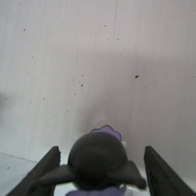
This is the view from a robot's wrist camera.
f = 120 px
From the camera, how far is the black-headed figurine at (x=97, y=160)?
Roughly 2.6 inches.

